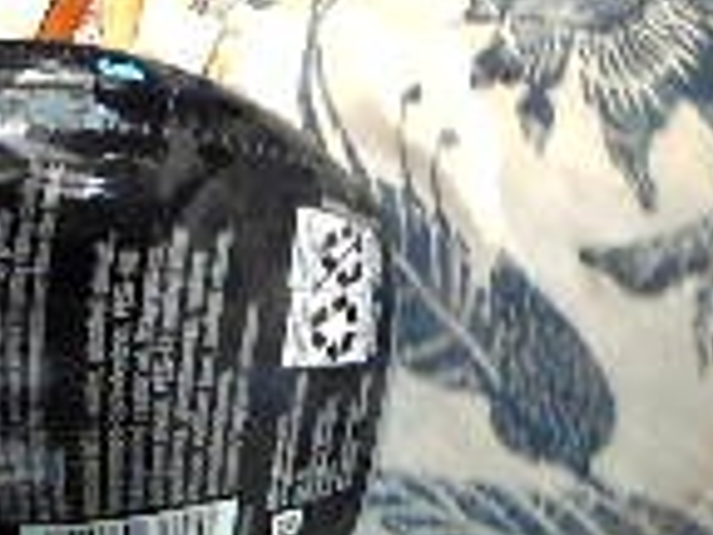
Question: depth of the point at 413,136
Give it in mm. Just the number.
Answer: 78

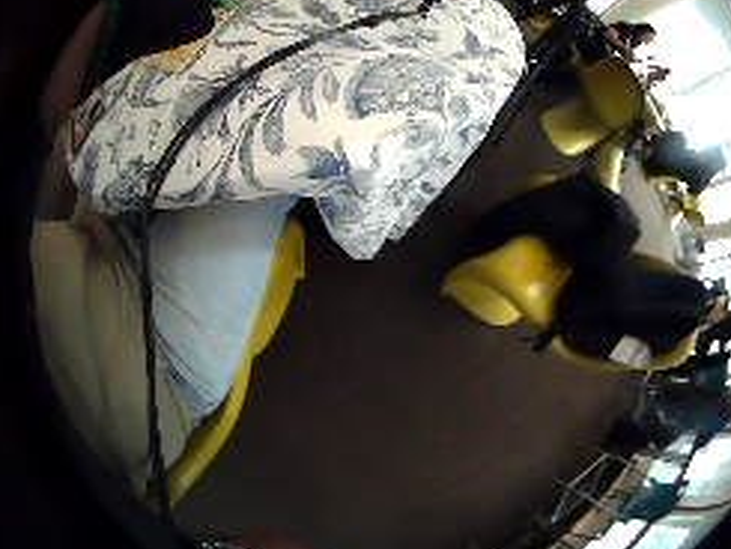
Question: depth of the point at 386,422
Give it in mm. Just the number.
Answer: 925

